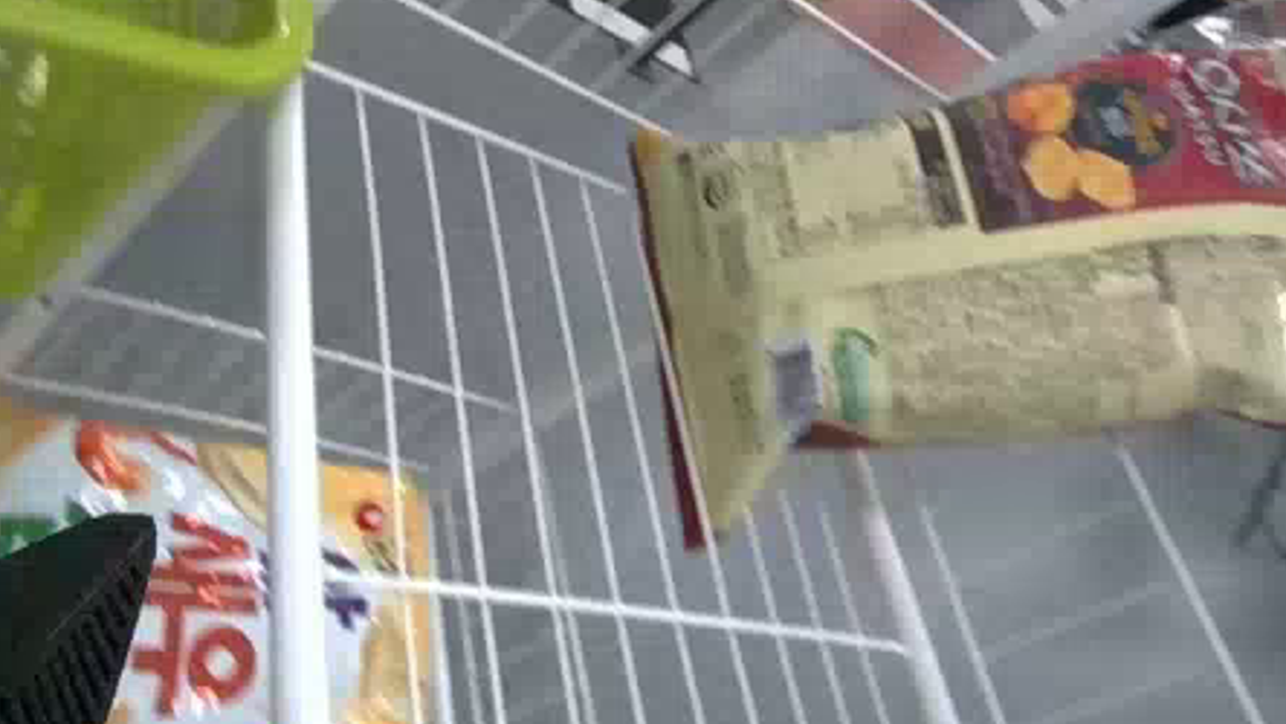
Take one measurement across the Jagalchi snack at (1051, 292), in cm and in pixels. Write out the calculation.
Real span ≈ 11.7 cm
Opposite edges: (1020, 82), (1072, 432)
Span in the image = √((1072 - 1020)² + (432 - 82)²) = 354 px
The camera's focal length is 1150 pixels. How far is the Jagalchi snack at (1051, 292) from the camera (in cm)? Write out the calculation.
Depth = focal length × real span / span in the image = 1150 × 11.7 / 354 = 38.0 cm
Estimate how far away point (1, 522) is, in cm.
42.7
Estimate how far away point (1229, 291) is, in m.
0.35
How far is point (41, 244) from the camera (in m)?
0.36
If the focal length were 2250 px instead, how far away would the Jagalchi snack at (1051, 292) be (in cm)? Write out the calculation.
Depth = focal length × real span / span in the image = 2250 × 11.7 / 354 = 74.4 cm
